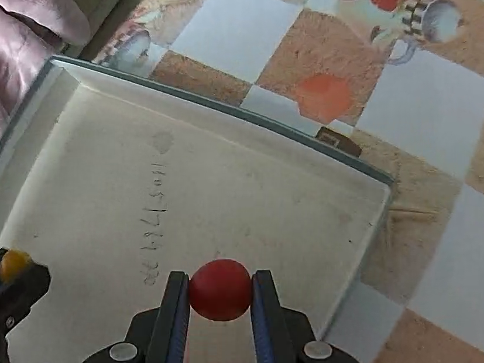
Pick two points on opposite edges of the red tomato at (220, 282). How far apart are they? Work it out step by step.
Physical span: about 2.1 cm
Opposite edges: (220, 259), (220, 321)
Span in pixels = 321 - 259 = 62 px
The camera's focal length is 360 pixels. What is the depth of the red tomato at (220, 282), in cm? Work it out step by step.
Depth = focal length * physical span / span in pixels = 360 * 2.1 / 62 = 12.2 cm
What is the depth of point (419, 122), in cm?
16.0
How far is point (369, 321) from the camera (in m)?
0.143
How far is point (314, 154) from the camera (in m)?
0.143
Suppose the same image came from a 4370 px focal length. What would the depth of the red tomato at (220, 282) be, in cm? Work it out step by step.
Depth = focal length * physical span / span in pixels = 4370 * 2.1 / 62 = 148.0 cm
